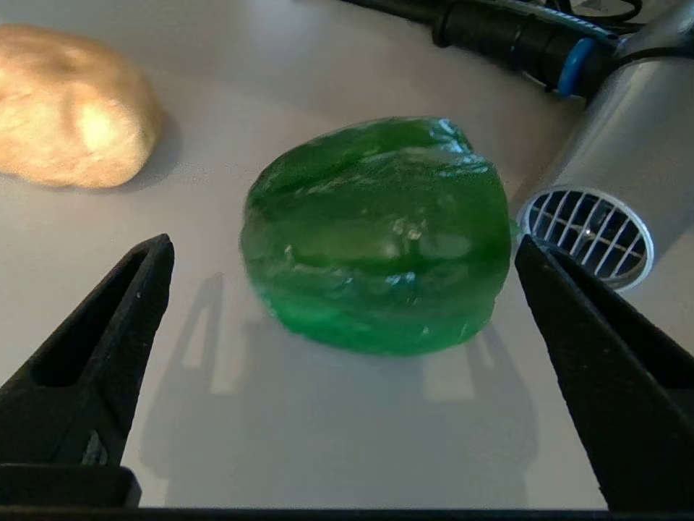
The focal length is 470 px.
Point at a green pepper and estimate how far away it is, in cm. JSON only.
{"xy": [376, 234], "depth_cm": 12.5}
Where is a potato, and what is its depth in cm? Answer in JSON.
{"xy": [42, 102], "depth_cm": 17.1}
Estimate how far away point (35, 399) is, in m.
0.071
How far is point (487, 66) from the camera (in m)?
0.303
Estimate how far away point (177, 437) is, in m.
0.157
